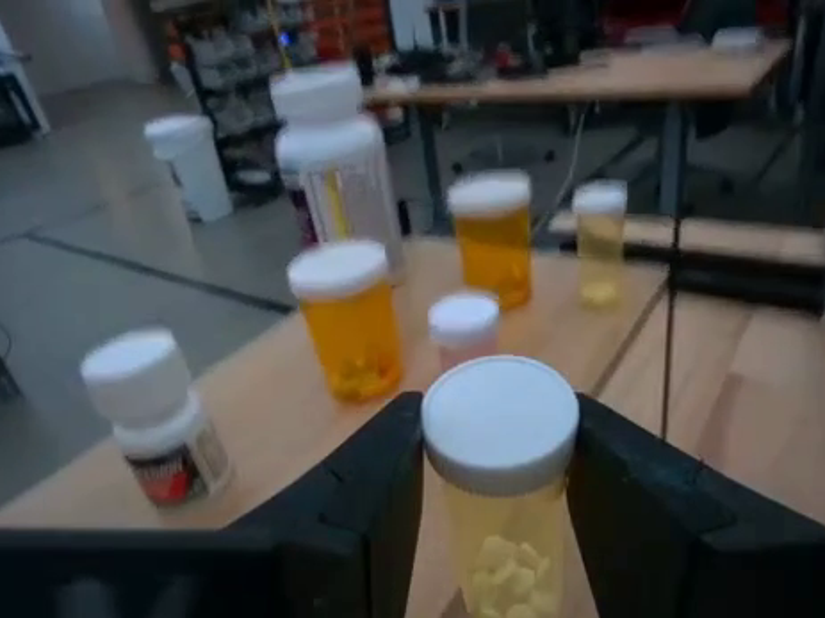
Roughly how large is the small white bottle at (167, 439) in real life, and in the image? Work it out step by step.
True span ≈ 7.0 cm
Edge pixels: (116, 337), (197, 498)
Span in the image = sqrt((197 - 116)^2 + (498 - 337)^2) = 180 px
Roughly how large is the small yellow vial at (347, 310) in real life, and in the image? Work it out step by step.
True span ≈ 7.6 cm
Edge pixels: (330, 242), (369, 398)
Span in the image = sqrt((369 - 330)^2 + (398 - 242)^2) = 161 px
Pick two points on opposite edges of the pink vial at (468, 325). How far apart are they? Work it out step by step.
True span ≈ 2.5 cm
Edge pixels: (431, 338), (497, 316)
Span in the image = sqrt((497 - 431)^2 + (338 - 316)^2) = 70 px
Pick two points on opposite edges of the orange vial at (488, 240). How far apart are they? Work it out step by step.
True span ≈ 4.0 cm
Edge pixels: (457, 240), (528, 240)
Span in the image = 528 - 457 = 71 px
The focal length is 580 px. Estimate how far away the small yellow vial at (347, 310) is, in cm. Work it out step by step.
Distance from the camera = focal length * true span / span in the image = 580 * 7.6 / 161 = 27.4 cm
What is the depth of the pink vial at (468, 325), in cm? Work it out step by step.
Distance from the camera = focal length * true span / span in the image = 580 * 2.5 / 70 = 20.7 cm
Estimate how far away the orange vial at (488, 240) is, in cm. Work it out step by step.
Distance from the camera = focal length * true span / span in the image = 580 * 4.0 / 71 = 32.7 cm
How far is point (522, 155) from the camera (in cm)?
368.2
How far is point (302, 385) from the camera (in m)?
0.297
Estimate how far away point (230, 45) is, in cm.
346.0
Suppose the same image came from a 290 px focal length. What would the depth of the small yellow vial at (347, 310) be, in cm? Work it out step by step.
Distance from the camera = focal length * true span / span in the image = 290 * 7.6 / 161 = 13.7 cm
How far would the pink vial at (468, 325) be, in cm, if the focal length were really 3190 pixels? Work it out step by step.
Distance from the camera = focal length * true span / span in the image = 3190 * 2.5 / 70 = 113.9 cm
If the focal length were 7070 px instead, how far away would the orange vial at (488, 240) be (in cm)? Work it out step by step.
Distance from the camera = focal length * true span / span in the image = 7070 * 4.0 / 71 = 398.3 cm
